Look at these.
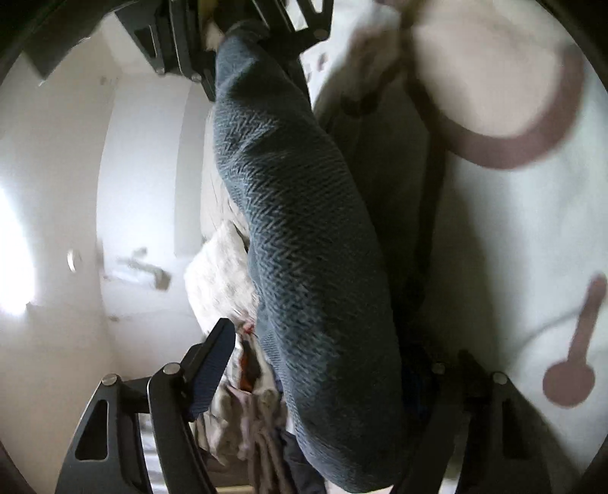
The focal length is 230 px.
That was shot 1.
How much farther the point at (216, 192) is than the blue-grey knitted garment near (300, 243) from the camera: 82.0cm.
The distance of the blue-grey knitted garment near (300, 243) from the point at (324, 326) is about 2.2cm.
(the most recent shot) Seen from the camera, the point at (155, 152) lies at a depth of 113.0cm.
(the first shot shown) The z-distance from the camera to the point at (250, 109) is 6.4cm.
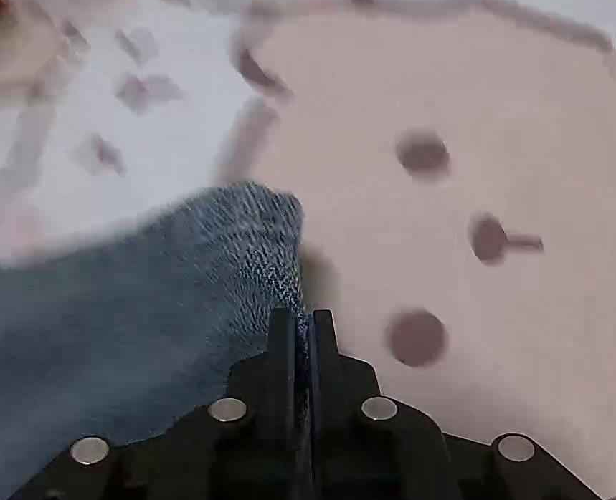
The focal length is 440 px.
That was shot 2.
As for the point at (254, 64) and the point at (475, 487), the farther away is the point at (254, 64).
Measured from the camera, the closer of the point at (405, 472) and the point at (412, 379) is the point at (405, 472).
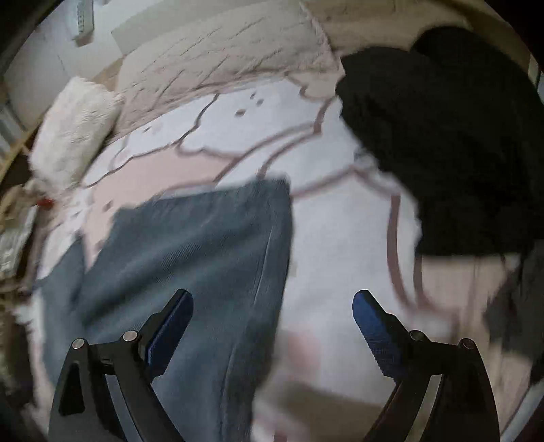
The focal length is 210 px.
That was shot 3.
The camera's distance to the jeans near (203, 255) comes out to 20.1cm.
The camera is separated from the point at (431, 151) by 16.4cm.
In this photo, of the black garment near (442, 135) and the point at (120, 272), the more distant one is the point at (120, 272).
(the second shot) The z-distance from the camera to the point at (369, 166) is 21.9cm.
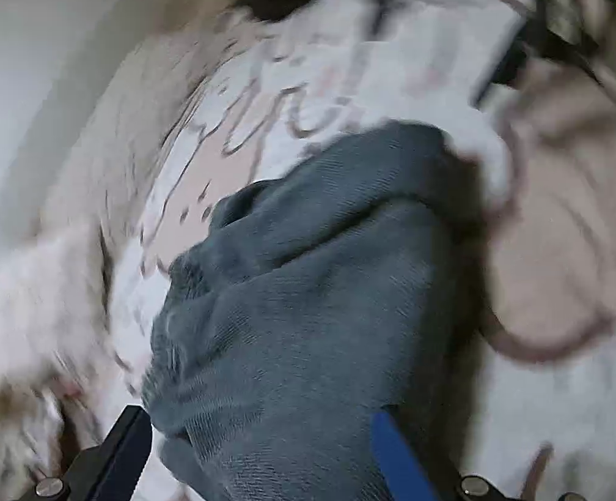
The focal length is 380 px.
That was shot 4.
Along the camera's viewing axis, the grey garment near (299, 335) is 19.5cm out.
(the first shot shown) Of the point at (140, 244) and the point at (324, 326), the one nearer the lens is the point at (324, 326).
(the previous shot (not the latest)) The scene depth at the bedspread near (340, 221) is 19.7cm.
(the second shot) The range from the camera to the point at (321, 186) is 21.9cm.
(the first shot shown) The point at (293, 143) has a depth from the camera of 6.3cm.
